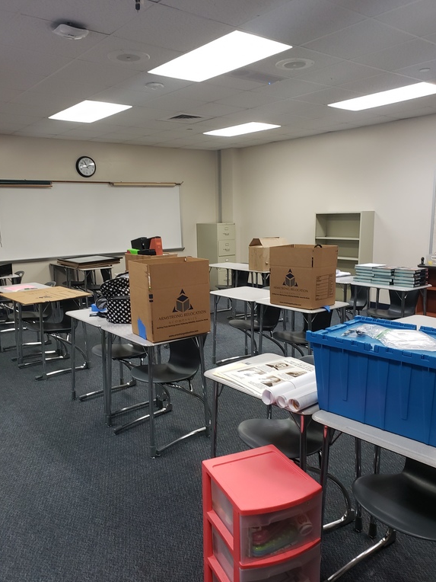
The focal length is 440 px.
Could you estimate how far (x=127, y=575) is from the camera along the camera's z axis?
187 centimetres

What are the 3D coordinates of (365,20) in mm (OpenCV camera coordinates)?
(947, -1735, 2844)

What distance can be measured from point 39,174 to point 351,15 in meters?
5.56

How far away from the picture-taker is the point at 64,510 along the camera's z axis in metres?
2.30

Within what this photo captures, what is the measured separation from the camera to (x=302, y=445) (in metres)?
1.77

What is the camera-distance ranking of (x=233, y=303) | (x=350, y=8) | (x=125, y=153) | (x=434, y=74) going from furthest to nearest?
(x=125, y=153) → (x=233, y=303) → (x=434, y=74) → (x=350, y=8)

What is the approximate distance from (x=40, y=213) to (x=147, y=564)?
6193 millimetres

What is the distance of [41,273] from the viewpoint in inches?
283

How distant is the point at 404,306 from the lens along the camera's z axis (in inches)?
192

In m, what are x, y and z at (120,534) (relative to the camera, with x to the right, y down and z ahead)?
(-0.46, 1.16, 2.11)

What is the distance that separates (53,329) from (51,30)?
98.2 inches

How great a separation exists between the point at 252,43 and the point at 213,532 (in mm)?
3162

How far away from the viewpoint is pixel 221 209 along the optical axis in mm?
9151

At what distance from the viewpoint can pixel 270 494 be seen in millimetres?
1423

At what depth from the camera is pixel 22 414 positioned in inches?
136

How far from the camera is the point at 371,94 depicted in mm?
4741

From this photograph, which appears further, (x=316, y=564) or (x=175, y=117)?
(x=175, y=117)

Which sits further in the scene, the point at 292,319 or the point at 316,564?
the point at 292,319

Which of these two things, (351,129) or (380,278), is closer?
(380,278)

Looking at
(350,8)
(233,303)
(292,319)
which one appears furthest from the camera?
(233,303)

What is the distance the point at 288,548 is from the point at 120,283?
2.24 metres

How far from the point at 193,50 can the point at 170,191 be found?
17.0ft

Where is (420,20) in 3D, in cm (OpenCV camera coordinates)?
(131, -175, 286)
